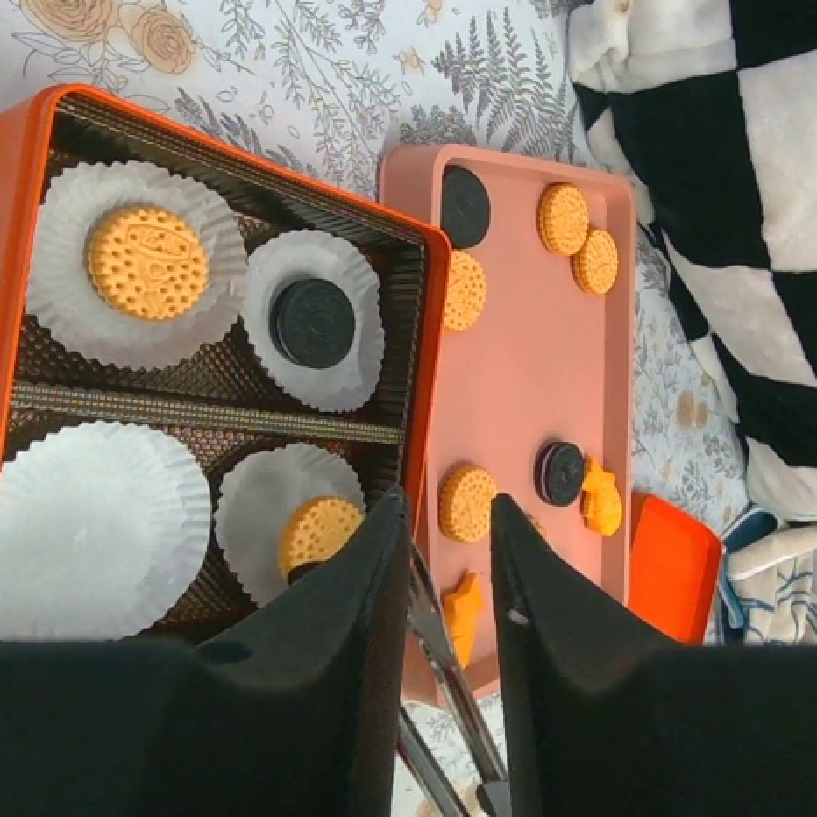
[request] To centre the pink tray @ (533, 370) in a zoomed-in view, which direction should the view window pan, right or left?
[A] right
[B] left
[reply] [A]
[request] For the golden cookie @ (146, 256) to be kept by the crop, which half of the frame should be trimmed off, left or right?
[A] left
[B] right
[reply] [B]
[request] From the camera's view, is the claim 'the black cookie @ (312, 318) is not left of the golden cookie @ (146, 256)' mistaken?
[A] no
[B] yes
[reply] [A]
